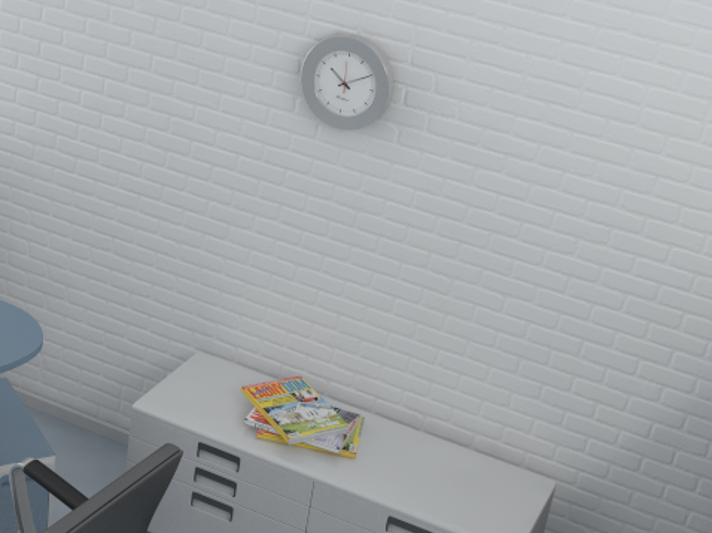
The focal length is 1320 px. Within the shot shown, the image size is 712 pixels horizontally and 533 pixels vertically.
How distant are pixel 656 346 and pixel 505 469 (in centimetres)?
60

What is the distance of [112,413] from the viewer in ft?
15.3

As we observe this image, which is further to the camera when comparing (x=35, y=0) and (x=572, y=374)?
(x=35, y=0)

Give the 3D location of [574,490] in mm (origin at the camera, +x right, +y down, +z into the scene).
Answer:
(658, 676, 4024)

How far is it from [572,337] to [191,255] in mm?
1264

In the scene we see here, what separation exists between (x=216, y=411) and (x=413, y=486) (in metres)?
0.65

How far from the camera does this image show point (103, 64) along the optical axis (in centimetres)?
416

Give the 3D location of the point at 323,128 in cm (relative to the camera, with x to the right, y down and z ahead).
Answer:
(-10, -41, 393)

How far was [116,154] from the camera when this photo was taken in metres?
4.26

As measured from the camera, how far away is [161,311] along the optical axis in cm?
441

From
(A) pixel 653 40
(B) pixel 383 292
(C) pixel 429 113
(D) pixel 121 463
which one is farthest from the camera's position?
(D) pixel 121 463

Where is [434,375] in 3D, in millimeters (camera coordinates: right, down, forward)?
(240, 336, 4077)

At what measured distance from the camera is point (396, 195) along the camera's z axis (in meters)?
3.91

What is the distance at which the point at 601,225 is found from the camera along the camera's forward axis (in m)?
3.70

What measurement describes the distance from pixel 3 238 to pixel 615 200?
215 cm

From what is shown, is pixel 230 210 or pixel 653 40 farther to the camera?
pixel 230 210

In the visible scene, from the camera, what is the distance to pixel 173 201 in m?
4.24

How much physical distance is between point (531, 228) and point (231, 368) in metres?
1.11

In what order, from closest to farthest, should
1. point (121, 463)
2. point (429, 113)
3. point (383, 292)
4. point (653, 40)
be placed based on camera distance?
point (653, 40) → point (429, 113) → point (383, 292) → point (121, 463)

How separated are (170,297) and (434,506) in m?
1.19

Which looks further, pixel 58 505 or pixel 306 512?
pixel 58 505

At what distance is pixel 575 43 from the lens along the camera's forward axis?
140 inches

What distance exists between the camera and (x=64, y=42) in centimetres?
419
